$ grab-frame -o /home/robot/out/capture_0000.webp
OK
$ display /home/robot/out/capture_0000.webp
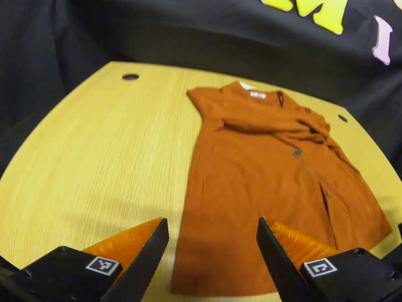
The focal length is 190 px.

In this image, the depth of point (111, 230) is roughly 19.1 centimeters.
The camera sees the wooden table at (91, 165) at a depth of 25.0 centimeters.
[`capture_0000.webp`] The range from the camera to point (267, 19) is 42.8 centimeters.
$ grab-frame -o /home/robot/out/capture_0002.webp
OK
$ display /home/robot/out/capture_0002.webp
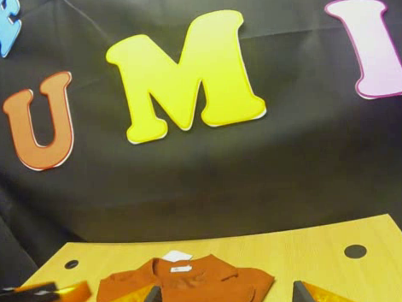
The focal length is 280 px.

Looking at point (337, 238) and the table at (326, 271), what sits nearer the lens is the table at (326, 271).
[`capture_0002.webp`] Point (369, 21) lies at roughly 51.9 centimeters from the camera.
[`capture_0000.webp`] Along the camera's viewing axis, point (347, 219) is 24.9 centimeters out.
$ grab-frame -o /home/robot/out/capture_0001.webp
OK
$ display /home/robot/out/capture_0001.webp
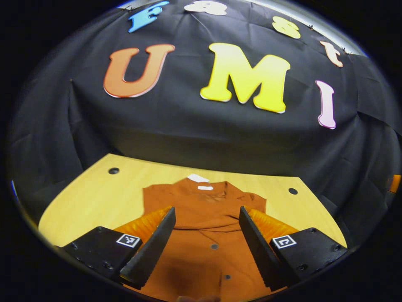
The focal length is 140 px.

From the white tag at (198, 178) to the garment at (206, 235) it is 29.8 centimeters.
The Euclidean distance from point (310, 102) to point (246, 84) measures 34.1 centimeters.
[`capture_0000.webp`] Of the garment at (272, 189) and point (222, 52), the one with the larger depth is point (222, 52).
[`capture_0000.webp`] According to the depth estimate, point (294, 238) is 10.3 centimeters from the camera.
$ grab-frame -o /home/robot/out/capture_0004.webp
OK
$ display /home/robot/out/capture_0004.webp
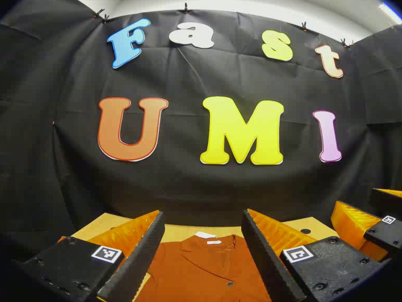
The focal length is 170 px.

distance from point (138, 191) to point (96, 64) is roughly 74.8 centimeters
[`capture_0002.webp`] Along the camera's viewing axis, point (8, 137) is 78.3 centimeters out.
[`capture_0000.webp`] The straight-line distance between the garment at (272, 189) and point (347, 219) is 18.0 centimeters.
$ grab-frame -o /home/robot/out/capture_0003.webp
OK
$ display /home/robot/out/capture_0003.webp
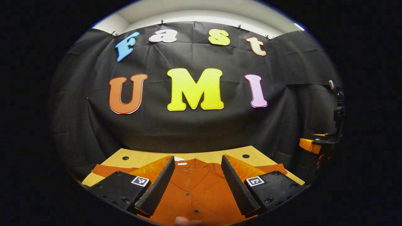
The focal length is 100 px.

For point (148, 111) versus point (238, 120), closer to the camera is point (148, 111).
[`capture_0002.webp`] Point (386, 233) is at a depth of 55.5 centimeters.
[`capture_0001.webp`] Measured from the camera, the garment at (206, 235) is 28.5 centimeters away.
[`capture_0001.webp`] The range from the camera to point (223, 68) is 40.7 centimeters.
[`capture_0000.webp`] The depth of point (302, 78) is 61.4 centimeters.
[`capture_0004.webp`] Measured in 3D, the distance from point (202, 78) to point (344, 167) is 94.7 centimeters.
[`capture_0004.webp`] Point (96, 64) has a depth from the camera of 63.4 centimeters.
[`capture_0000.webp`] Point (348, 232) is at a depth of 22.9 centimeters.
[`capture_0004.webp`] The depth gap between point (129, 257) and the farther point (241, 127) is 60.0 centimeters.
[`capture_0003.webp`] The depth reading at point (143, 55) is 52.5 centimeters.
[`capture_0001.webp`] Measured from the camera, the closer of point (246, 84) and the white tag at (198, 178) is point (246, 84).
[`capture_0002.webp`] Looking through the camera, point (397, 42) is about 51.0 centimeters away.
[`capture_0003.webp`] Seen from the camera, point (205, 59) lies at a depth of 60.3 centimeters.
